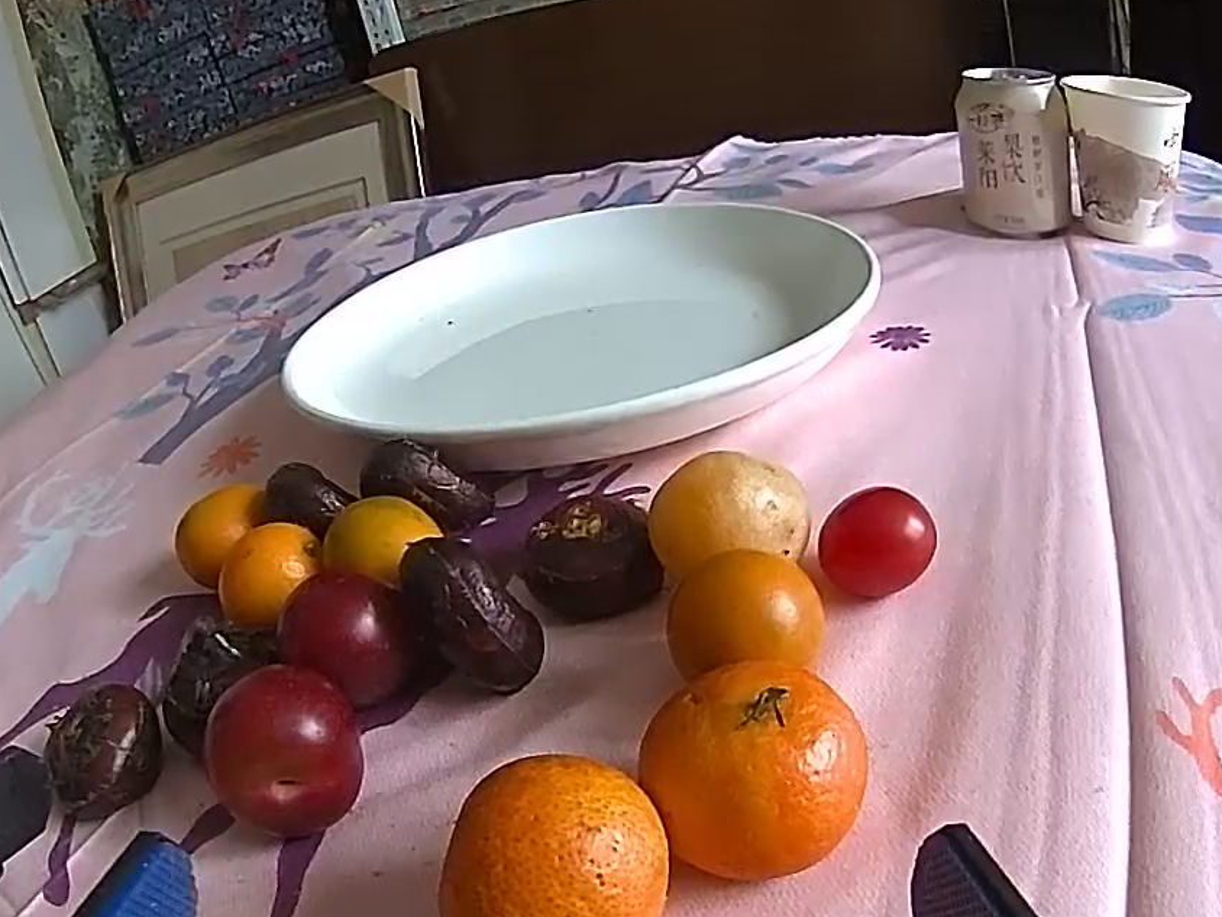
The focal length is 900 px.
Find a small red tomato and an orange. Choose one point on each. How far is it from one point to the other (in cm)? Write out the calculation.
Small red tomato: at (878, 542), depth ≈ 21.8 cm
Orange: at (553, 875), depth ≈ 13.9 cm
Offset across the image ≈ 10.1 cm
Depth offset = 21.8 - 13.9 = 7.9 cm
Straight-line distance = √(offset across the image² + depth offset²) = √(10.1² + 7.9²) = 12.8 cm
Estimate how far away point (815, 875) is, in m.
0.17
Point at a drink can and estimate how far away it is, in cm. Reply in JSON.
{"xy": [1011, 149], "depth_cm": 38.5}
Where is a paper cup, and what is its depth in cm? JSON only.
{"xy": [1125, 157], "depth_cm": 34.9}
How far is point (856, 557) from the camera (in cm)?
22.1
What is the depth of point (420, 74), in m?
1.19
